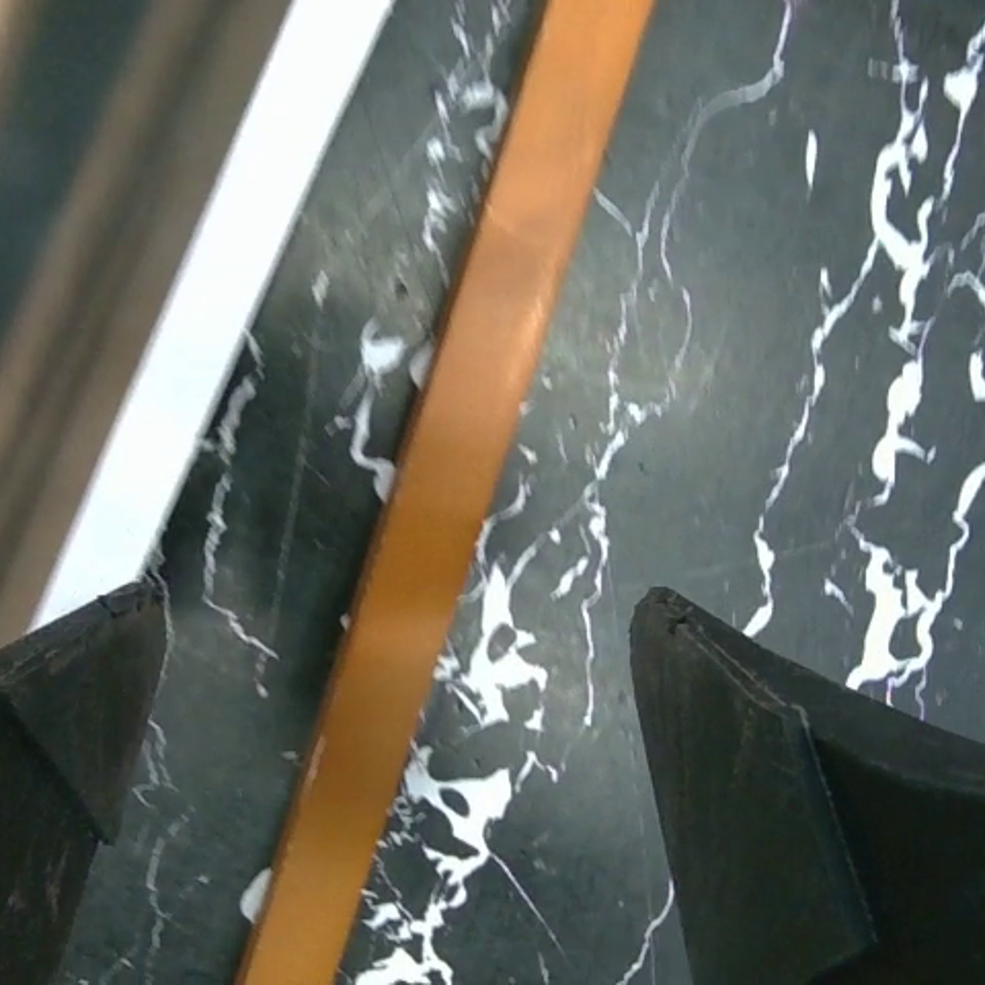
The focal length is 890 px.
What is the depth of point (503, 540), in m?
0.211
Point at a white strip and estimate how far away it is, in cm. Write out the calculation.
Location: (317, 60)
Endpoints: (171, 294), (246, 327)
Apparent size = sqrt((246 - 171)^2 + (327 - 294)^2) = 82 px
Actual size: about 1.7 cm
Depth = focal length * actual size / apparent size = 890 * 1.7 / 82 = 18.5 cm
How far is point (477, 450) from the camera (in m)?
0.188
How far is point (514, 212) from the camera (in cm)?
17.7
